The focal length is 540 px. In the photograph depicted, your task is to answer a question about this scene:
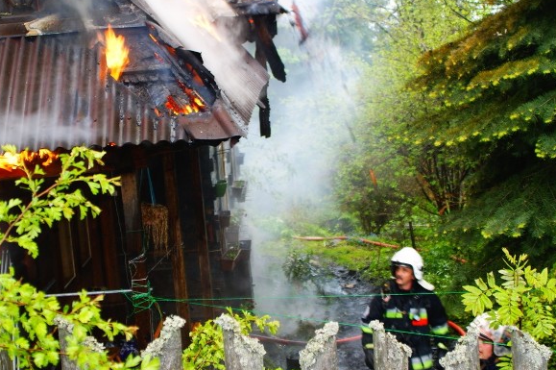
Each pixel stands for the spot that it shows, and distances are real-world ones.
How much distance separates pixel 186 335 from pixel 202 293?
0.85 metres

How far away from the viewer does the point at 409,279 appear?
5290 millimetres

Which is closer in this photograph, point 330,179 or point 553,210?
point 553,210

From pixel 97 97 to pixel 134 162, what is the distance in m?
0.88

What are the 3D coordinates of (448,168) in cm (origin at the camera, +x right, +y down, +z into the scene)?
(398, -39, 1287)

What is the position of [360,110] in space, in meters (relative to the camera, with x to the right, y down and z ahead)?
(2.36, -2.16, 15.62)

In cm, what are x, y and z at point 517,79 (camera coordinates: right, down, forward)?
(313, -139, 719)

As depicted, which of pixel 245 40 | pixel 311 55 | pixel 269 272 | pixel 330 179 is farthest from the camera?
pixel 311 55

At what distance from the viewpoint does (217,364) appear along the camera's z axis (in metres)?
3.77

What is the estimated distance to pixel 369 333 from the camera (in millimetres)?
5229

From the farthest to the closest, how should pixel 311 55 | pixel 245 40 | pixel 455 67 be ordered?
pixel 311 55 > pixel 245 40 > pixel 455 67

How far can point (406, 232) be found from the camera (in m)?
14.9

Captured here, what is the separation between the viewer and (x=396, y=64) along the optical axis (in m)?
13.2

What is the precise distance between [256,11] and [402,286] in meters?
5.92

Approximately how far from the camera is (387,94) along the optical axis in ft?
44.4

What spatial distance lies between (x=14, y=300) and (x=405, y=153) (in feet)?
39.8

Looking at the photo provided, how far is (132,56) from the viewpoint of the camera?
5346 mm

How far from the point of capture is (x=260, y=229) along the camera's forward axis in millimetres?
19763

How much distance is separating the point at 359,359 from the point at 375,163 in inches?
271

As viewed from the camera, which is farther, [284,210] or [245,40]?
[284,210]

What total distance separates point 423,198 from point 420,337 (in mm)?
8990

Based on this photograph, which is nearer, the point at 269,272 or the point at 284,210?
the point at 269,272

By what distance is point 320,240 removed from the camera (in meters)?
18.1
